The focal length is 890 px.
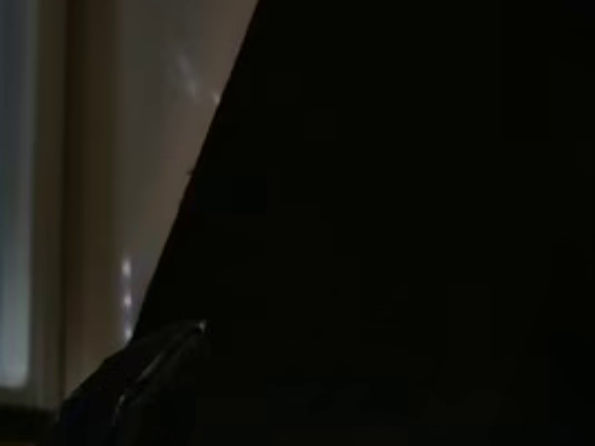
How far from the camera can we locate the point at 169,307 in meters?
0.726

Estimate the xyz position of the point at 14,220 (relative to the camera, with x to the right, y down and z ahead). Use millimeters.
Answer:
(-202, -1, 671)

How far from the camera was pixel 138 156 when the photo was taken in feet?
2.534

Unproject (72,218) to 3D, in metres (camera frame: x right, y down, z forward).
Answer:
(-0.180, -0.003, 0.748)

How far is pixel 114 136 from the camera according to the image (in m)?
0.780

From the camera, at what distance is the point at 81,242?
745 mm

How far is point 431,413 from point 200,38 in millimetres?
381

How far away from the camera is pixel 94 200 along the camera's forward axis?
75.8 cm

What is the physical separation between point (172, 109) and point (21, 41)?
0.136 m

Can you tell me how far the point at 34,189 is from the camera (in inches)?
27.03

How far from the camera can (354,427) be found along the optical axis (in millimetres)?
675

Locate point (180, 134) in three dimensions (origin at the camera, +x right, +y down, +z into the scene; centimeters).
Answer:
(-9.7, -7.5, 77.2)

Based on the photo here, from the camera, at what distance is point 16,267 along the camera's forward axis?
662 millimetres

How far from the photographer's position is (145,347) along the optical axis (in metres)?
0.100

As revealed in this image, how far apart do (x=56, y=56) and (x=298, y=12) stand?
207mm
